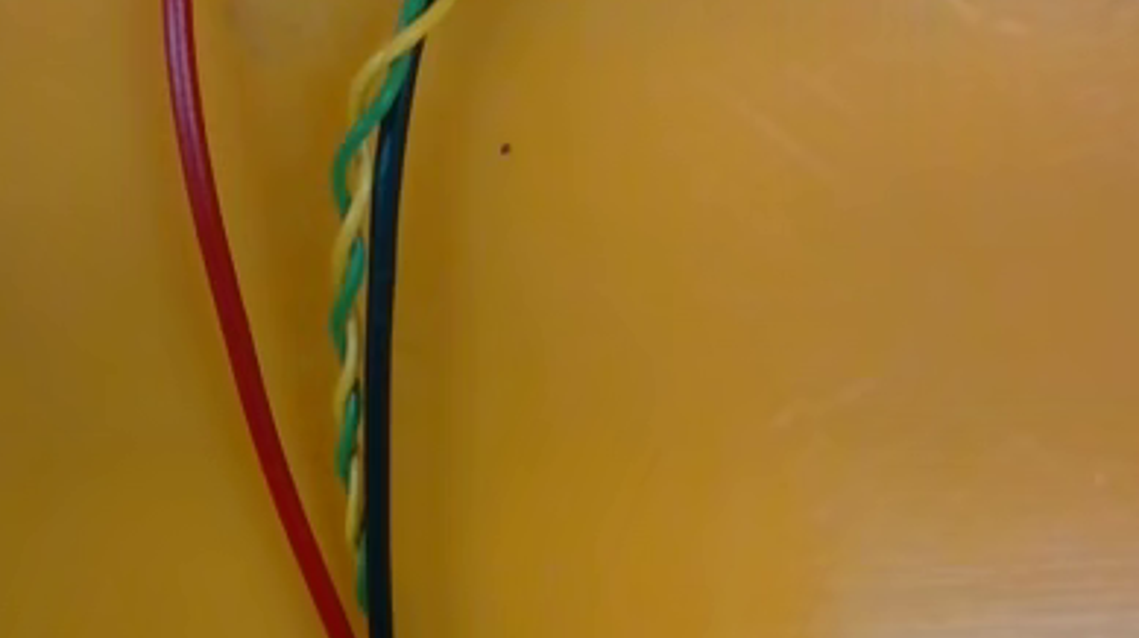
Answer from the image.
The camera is 84 millimetres above the tabletop.
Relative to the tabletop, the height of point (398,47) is 0 millimetres.
